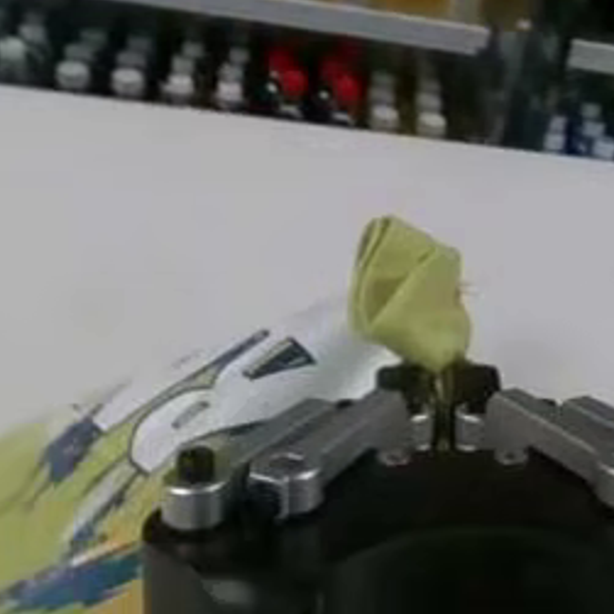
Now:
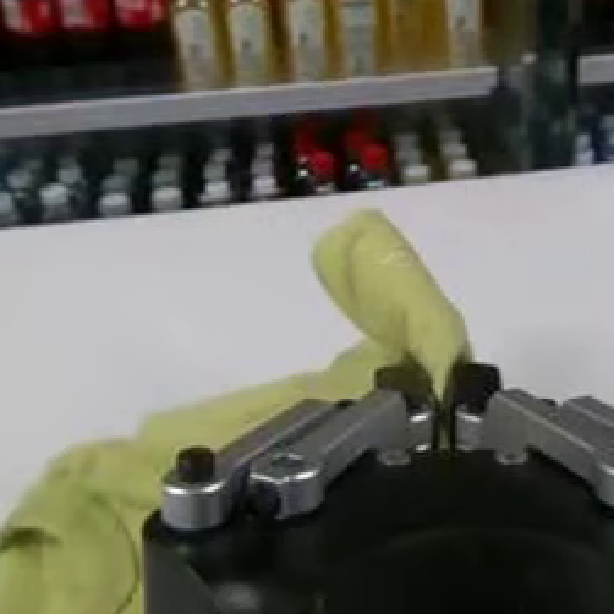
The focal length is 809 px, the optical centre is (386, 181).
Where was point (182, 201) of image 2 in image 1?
[143, 88]
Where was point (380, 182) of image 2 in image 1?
[348, 115]
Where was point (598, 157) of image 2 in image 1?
[568, 143]
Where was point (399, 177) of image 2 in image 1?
[368, 115]
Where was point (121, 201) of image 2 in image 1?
[79, 72]
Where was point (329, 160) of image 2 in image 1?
[300, 81]
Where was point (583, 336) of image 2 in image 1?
[498, 325]
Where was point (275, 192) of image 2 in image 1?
[240, 101]
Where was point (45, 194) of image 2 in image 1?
[2, 46]
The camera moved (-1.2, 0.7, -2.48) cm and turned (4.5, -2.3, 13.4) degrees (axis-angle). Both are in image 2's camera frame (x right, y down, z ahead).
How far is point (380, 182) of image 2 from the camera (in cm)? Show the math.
In image 1: (348, 115)
Lens distortion: small
Corrected for the turn = (348, 115) rotated by (-4.5, 2.3, -13.4) degrees = (373, 185)
Disparity in x = 373 - 380 = -7 px, too small to triangulate
Depth by eye ≈ 116.0 cm
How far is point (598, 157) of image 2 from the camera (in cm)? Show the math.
In image 1: (568, 143)
Lens distortion: small
Corrected for the turn = (568, 143) rotated by (-4.5, 2.3, -13.4) degrees = (595, 161)
Disparity in y = 161 - 157 = 4 px, too small to triangulate
Depth by eye ≈ 127.7 cm
